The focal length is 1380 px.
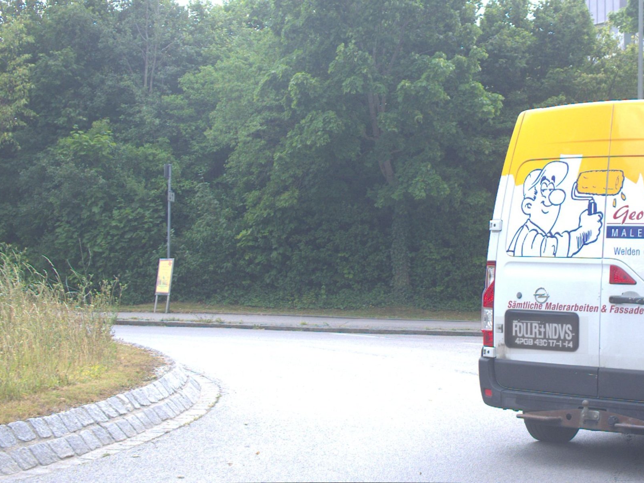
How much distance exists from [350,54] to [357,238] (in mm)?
5149

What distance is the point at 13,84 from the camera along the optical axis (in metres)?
35.3

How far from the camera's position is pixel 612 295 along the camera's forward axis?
8.87 metres

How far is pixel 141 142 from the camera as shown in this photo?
35.5m

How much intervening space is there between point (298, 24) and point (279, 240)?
198 inches

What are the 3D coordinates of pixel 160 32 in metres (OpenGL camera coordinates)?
(-4.29, 5.53, -36.73)

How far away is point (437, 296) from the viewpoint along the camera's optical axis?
31.9 m

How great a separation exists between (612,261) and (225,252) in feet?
79.3

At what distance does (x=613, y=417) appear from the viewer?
8785 mm

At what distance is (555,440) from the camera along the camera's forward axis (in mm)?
10080

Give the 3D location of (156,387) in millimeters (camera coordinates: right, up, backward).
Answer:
(-1355, -1191, -11316)

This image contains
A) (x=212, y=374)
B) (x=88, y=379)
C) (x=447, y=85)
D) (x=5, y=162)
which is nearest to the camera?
(x=88, y=379)

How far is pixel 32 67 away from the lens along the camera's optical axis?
35090mm

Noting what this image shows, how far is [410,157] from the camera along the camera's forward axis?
1180 inches

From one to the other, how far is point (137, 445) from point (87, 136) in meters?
26.5

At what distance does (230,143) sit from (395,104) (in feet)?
17.7

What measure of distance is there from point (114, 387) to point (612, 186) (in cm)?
431

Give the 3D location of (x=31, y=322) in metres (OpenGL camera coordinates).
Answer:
(-2.72, -0.75, -12.97)

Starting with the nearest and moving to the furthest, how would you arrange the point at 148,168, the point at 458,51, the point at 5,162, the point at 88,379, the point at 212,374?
1. the point at 88,379
2. the point at 212,374
3. the point at 458,51
4. the point at 148,168
5. the point at 5,162

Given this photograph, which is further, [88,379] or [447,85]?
[447,85]

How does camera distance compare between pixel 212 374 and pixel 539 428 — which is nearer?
pixel 539 428

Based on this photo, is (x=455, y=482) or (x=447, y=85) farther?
(x=447, y=85)

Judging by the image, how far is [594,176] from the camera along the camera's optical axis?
9024 mm
